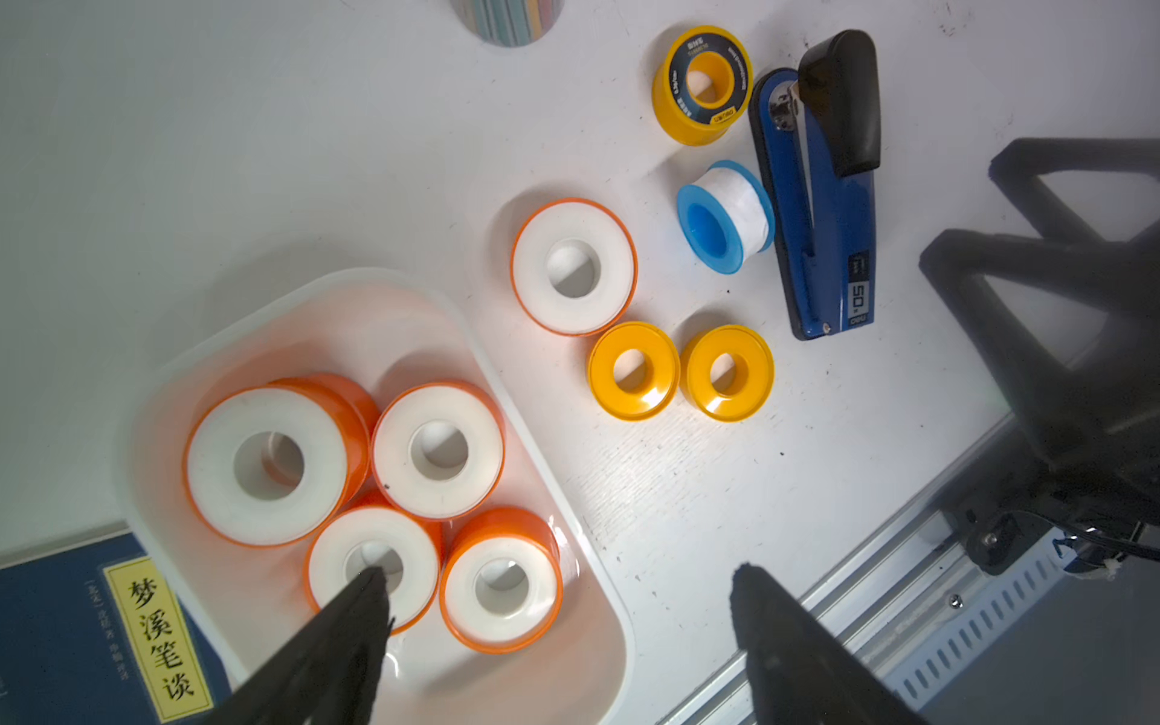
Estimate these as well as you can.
Question: To drag the orange-rimmed roll located at (x=501, y=585) away from the blue-white tape roll located at (x=722, y=205), should I pull it leftward in the picture?
Answer: yes

Question: Picture this frame reflected across its vertical center line. On which side of the orange-rimmed roll located at (x=501, y=585), right or left, does the blue-white tape roll located at (x=722, y=205) land?
Answer: left

